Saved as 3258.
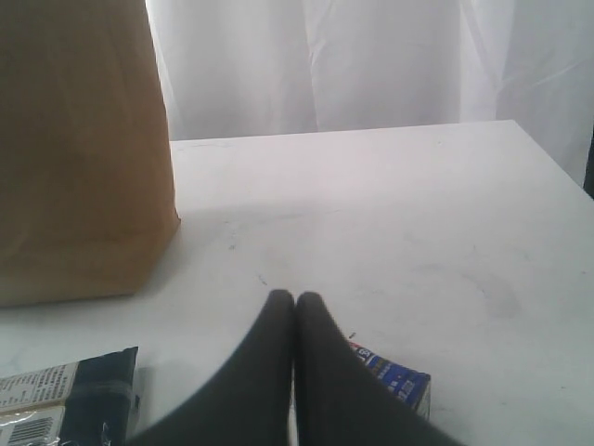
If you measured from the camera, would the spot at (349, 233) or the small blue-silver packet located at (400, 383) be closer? the small blue-silver packet located at (400, 383)
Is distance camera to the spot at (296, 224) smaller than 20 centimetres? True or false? false
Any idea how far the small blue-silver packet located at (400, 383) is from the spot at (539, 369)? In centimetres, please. 10.9 centimetres
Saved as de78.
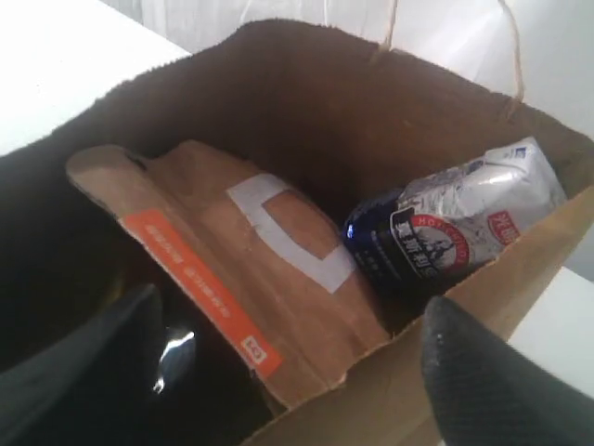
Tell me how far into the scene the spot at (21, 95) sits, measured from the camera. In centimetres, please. 54.2 centimetres
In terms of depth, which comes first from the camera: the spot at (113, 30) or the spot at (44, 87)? the spot at (44, 87)
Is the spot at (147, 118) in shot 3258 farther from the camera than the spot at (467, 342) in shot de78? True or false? true
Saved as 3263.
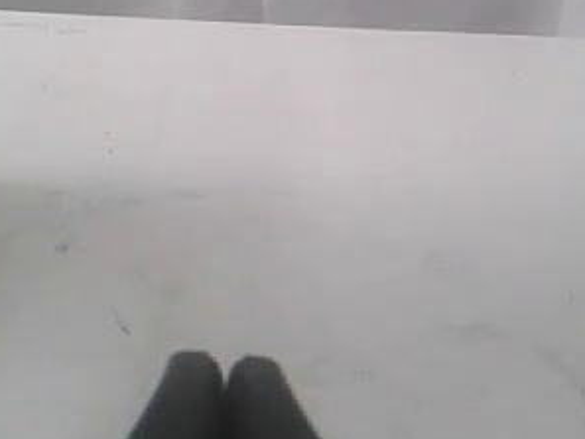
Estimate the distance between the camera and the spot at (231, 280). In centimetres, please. 44.9 centimetres
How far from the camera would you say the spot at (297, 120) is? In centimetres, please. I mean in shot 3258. 76.7 centimetres
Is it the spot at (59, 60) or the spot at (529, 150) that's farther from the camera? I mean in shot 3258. the spot at (529, 150)
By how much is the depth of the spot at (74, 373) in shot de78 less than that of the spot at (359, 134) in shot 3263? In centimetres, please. 50.0 centimetres
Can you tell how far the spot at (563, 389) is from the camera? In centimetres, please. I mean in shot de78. 7.9 centimetres
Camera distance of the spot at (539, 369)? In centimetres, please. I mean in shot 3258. 29.8 centimetres
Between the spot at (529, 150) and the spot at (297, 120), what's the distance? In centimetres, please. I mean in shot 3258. 35.6 centimetres
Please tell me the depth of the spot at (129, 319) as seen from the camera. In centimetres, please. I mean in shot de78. 9.7 centimetres
